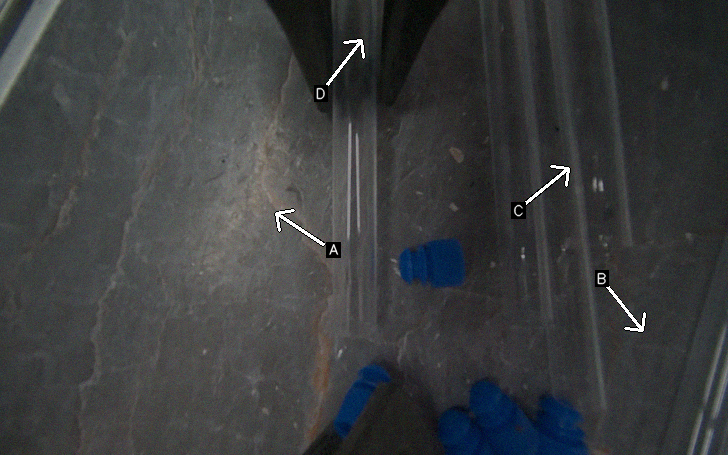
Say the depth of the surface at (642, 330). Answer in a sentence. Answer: As far as I can tell, the surface at (642, 330) is 10 cm from the camera.
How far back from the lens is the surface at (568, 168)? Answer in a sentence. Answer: Looking through the camera, the surface at (568, 168) is about 10 cm away.
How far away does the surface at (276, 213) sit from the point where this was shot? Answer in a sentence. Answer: The range from the camera to the surface at (276, 213) is 10 cm.
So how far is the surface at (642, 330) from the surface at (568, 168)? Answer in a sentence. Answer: The direct distance between the surface at (642, 330) and the surface at (568, 168) works out to 6 cm.
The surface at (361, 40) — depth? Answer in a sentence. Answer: The z-distance from the camera to the surface at (361, 40) is 10 cm.
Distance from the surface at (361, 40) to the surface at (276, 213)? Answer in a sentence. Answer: Going straight from the surface at (276, 213) to the surface at (361, 40) covers 7 cm.
